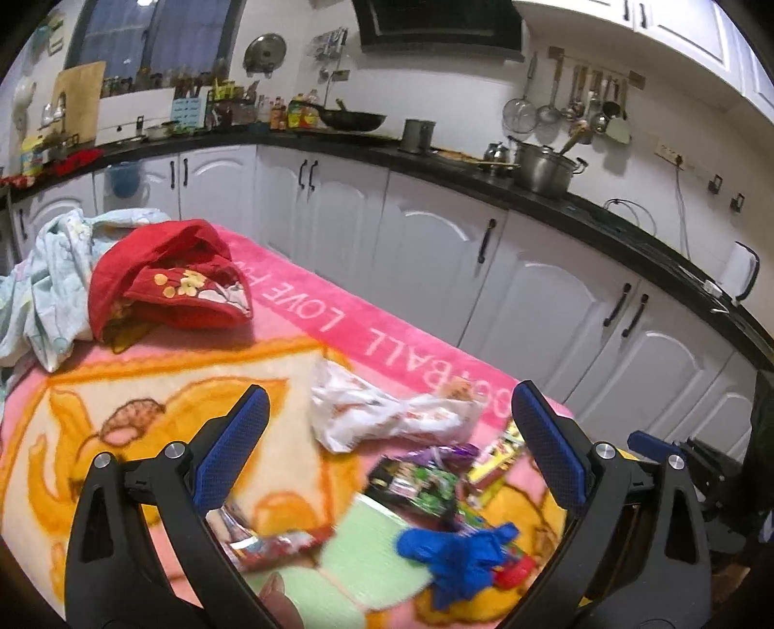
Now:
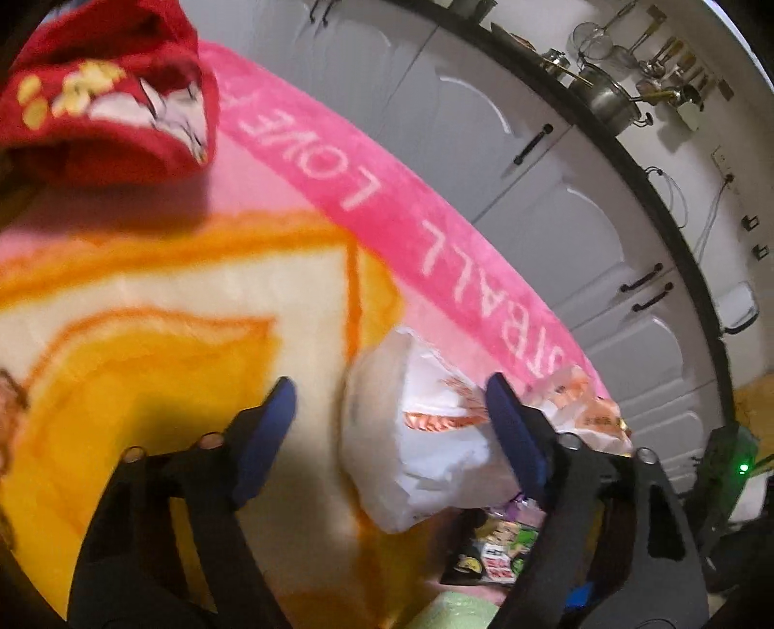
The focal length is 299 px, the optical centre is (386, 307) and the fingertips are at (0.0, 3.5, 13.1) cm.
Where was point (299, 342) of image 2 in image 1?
[298, 387]
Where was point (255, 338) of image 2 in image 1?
[279, 386]
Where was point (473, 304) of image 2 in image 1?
[401, 365]
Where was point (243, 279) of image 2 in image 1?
[273, 365]
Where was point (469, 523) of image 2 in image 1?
[384, 464]
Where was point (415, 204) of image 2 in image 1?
[366, 320]
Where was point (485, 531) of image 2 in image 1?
[393, 469]
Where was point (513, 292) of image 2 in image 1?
[438, 355]
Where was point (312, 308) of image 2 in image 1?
[304, 373]
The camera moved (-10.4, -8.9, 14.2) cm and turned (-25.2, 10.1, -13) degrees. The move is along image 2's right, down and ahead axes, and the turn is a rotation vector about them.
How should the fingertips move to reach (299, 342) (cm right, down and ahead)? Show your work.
Same point in image 1: (298, 387)
Lens distortion: small
With the camera's turn undone = (298, 387) rotated by (25.2, -10.1, 13) degrees = (235, 225)
Disparity in y = 225 - 342 = -117 px
Pixels from centre = 225 - 307 = -82 px
Depth = (focal length × move down - pixels from centre × move ahead) / disparity = (299 × (-8.9) - (-82) × 14.2) / (-117) = (-2661.1 - (-1164.4)) / (-117) = -1496.7 / (-117) = 12.8 cm
Right of the camera ≈ -3.9 cm
Down from the camera ≈ 1.6 cm
From the fingertips = (right, down, depth) - fingertips = (-3.9, 1.6, 12.8) - (0.0, 3.5, 13.1) = (-3.9, -1.9, -0.3) cm
Between the fingers? no
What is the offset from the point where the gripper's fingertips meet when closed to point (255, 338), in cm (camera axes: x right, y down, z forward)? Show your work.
Same point in image 1: (279, 386)
Lens distortion: small
With the camera's turn undone = (279, 386) rotated by (25.2, -10.1, 13) degrees = (213, 219)
Disparity in y = 219 - 338 = -119 px
Pixels from centre = 219 - 307 = -88 px
Depth = (focal length × move down - pixels from centre × move ahead) / disparity = (299 × (-8.9) - (-88) × 14.2) / (-119) = (-2661.1 - (-1249.6)) / (-119) = -1411.5 / (-119) = 11.9 cm
Right of the camera ≈ -5.6 cm
Down from the camera ≈ 1.3 cm
From the fingertips = (right, down, depth) - fingertips = (-5.6, 1.3, 11.9) - (0.0, 3.5, 13.1) = (-5.6, -2.2, -1.2) cm
Between the fingers? no
